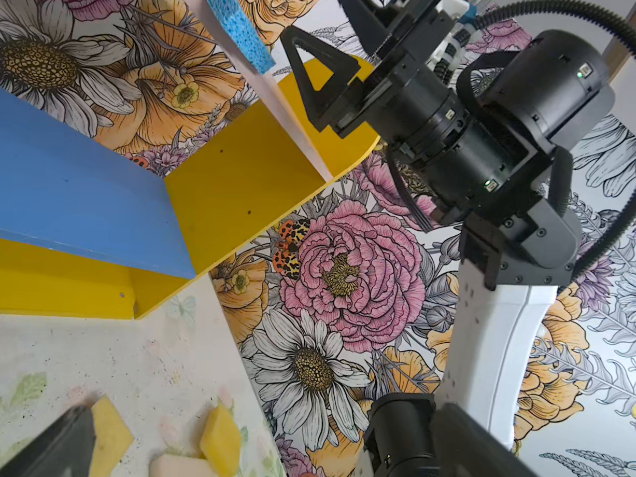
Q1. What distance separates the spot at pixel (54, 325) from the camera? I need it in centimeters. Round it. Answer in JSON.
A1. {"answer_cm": 43}

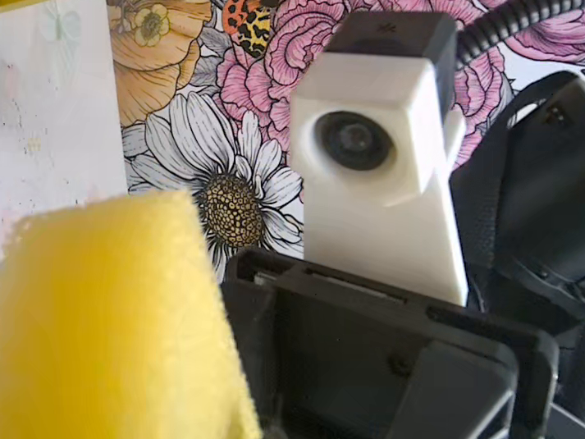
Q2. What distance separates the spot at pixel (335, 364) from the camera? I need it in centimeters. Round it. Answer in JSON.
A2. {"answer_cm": 19}

